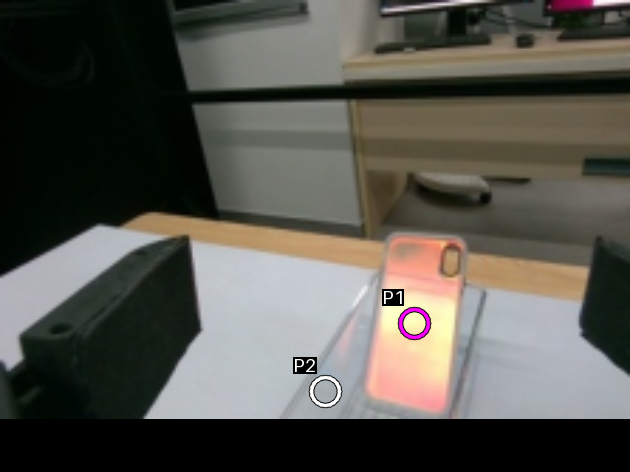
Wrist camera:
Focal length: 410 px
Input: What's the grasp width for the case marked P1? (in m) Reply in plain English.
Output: The true width of the case marked P1 is 0.066 meters.
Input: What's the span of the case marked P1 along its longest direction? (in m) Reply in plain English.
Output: In real life, the case marked P1 is about 0.145 meters long.
